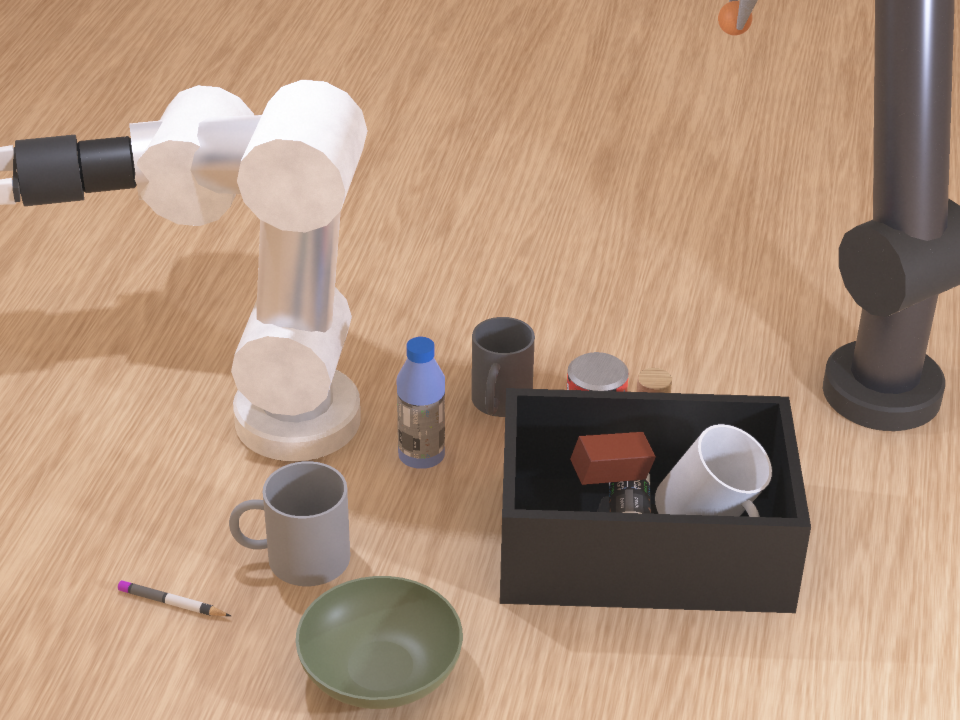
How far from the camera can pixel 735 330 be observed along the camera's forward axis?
84.08 inches

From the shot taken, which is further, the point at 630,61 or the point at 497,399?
the point at 630,61

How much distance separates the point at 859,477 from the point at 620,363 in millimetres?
299

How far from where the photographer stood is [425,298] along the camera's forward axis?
2180mm

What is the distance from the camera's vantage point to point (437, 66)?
8.699 ft

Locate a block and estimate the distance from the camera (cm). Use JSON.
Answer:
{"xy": [612, 457], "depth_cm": 178.5}

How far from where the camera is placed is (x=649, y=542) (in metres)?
1.709

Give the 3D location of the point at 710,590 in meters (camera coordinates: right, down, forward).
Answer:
(0.231, 0.231, 1.747)

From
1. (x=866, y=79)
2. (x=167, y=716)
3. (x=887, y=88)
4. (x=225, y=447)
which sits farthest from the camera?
(x=866, y=79)

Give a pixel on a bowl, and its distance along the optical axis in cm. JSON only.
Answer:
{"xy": [379, 641], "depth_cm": 172.0}

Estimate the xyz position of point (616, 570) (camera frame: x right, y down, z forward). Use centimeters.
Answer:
(13.6, 21.0, 173.4)

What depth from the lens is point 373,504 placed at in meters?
1.882

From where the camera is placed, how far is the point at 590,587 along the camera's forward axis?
1750 mm

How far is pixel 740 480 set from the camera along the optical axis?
5.997ft

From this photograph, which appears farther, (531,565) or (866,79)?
(866,79)

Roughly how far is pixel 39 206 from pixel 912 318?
3.790ft

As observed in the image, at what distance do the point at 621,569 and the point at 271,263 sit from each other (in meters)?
0.479

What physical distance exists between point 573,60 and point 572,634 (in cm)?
118.9

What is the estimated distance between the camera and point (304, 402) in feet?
6.203
